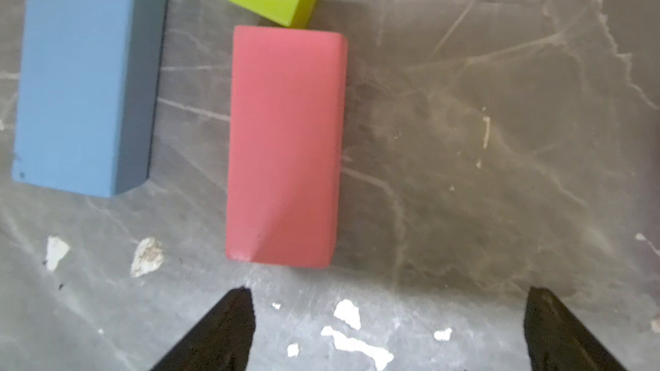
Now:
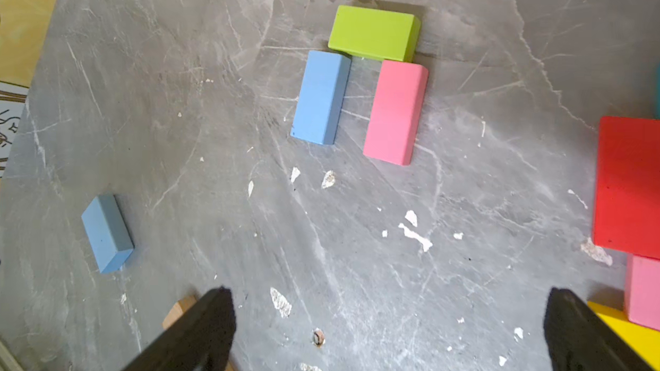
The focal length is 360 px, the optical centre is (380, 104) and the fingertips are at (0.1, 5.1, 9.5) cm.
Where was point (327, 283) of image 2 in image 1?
out of view
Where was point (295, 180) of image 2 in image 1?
[59, 266]
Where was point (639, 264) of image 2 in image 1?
out of view
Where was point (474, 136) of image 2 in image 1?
[468, 148]
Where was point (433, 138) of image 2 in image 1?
[384, 156]
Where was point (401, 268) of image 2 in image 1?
out of view
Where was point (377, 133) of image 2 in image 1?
[247, 177]
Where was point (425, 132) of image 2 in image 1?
[365, 144]
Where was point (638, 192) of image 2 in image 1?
out of view
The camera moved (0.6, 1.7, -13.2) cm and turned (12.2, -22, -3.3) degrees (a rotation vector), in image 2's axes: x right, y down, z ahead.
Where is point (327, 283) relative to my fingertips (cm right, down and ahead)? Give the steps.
Same point in image 1: out of view, so can't triangulate
Depth by eye ≈ 24.1 cm
Right of the camera ≈ -3.6 cm
Down from the camera ≈ 11.2 cm
From the fingertips = (right, down, depth) - fingertips = (-3.6, 11.2, 24.1) - (0.1, 5.1, 9.5) = (-3.7, 6.1, 14.6) cm
Between the fingers? no
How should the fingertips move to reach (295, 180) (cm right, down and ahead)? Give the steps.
Same point in image 1: (59, 266)
Lens distortion: small
Corrected for the turn = (59, 266) rotated by (-12.2, 22, 3.3) degrees = (223, 304)
Disparity in y = 304 - 180 = 124 px
Pixels from centre = 304 - 104 = 200 px
Depth = (focal length · move down - pixels from centre · move ahead) / disparity = (360 · 1.7 - 200 · (-13.2)) / 124 = (612 - (-2640)) / 124 = 3252 / 124 = 26.2 cm
Right of the camera ≈ -6.2 cm
Down from the camera ≈ 5.2 cm
From the fingertips = (right, down, depth) - fingertips = (-6.2, 5.2, 26.2) - (0.1, 5.1, 9.5) = (-6.3, 0.1, 16.7) cm
Between the fingers? no
